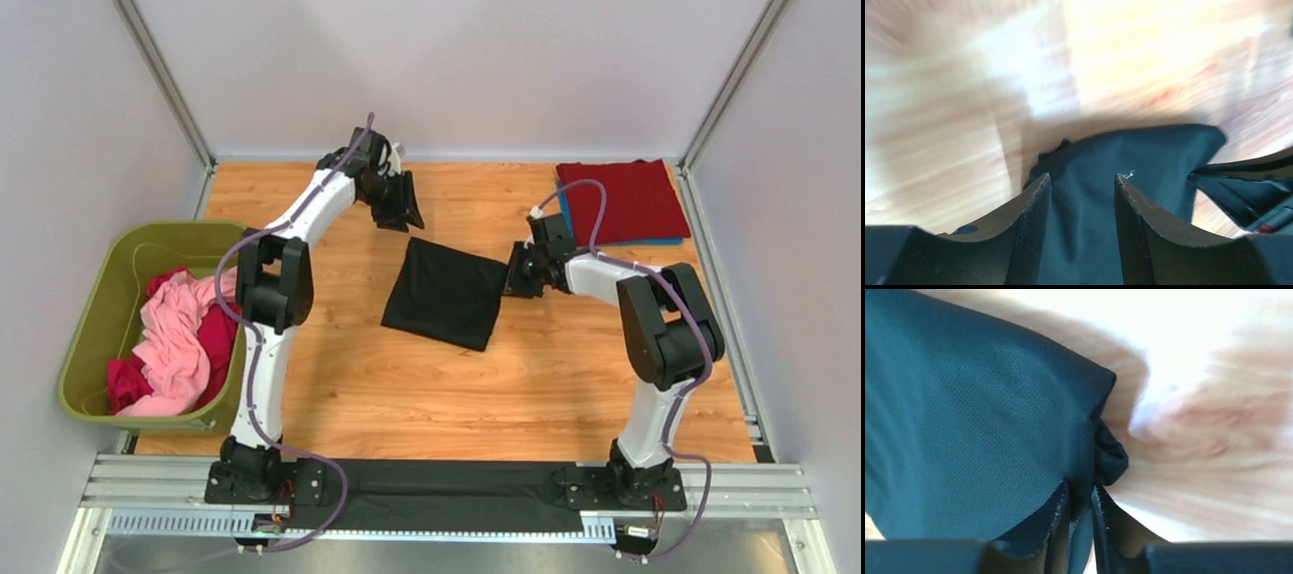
Operator: How deep is the dark cloth located at (971, 413) relative to the fingertips, in the gripper's pointing direction, in mm?
Robot: Around 34 millimeters forward.
Operator: What is the lateral distance, with direction, from the gripper tips to the dark cloth located at (971, 413), in mm?
Robot: Around 57 millimeters left.
